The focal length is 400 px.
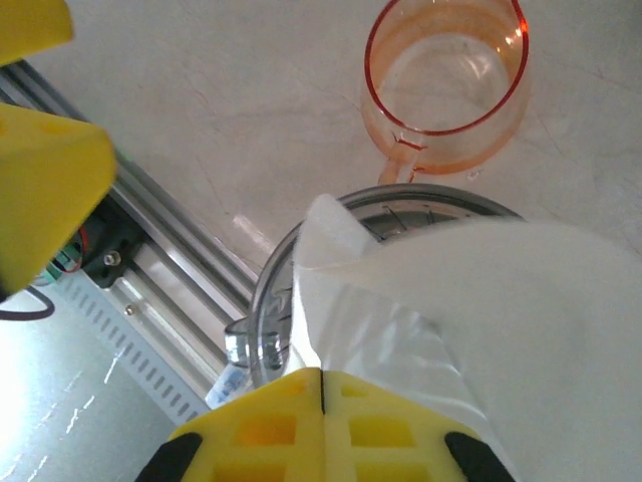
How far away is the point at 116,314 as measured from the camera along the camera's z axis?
36.8 centimetres

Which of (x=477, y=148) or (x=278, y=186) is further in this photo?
(x=278, y=186)

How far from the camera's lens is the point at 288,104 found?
300mm

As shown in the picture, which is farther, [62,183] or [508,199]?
[508,199]

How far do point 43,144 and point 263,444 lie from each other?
7.4 cm

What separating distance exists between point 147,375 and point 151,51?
287 millimetres

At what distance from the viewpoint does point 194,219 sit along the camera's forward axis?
1.097 feet

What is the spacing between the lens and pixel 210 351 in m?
0.342

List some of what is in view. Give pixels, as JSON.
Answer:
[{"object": "grey dripper", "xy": [263, 302]}, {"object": "coffee filter", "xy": [482, 302]}]

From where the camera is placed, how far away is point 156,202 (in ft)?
1.128

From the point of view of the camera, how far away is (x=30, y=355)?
0.405m

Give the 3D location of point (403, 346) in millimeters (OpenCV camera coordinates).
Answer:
(27, 33, 123)

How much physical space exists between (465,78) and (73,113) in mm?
340

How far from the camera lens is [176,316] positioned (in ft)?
1.145

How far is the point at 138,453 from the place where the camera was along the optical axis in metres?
0.374

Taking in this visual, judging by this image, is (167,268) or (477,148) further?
(167,268)

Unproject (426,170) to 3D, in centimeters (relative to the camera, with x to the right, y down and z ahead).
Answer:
(7.7, -5.0, 27.5)

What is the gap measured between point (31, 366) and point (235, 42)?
381 mm
